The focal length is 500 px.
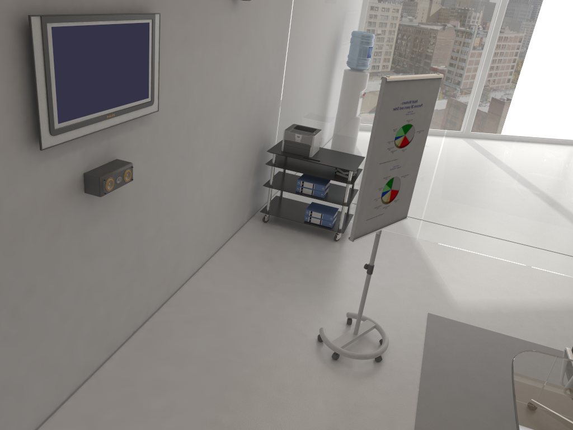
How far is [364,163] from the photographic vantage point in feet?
18.7

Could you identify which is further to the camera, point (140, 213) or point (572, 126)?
point (572, 126)

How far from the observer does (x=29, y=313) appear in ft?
8.48

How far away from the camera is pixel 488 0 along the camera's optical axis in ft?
15.5

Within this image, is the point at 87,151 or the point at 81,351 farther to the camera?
the point at 81,351

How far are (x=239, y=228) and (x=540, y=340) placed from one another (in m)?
3.10

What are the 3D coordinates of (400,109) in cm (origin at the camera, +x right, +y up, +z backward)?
(71, 65, -306)

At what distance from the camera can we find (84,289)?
299 cm

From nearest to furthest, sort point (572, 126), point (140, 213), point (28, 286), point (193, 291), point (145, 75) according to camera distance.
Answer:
point (28, 286)
point (145, 75)
point (140, 213)
point (193, 291)
point (572, 126)

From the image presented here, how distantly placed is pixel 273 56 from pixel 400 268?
2568 millimetres

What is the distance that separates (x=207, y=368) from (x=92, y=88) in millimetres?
2018

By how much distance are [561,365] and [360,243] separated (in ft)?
9.29

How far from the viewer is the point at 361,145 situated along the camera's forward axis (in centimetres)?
563

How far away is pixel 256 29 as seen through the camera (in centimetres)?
455

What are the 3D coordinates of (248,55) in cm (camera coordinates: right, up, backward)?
(-34, 146, -453)

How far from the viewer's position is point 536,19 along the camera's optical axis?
15.3 ft

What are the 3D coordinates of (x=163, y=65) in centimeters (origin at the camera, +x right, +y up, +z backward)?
(-80, 97, -322)

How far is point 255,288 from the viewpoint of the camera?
4470 millimetres

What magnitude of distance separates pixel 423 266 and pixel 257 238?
1.78 metres

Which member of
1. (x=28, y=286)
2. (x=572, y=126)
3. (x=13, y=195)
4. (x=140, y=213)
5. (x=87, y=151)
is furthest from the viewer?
(x=572, y=126)

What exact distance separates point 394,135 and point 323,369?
1.75 meters

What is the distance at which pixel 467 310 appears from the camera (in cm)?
458

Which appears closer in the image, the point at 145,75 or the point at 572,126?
the point at 145,75
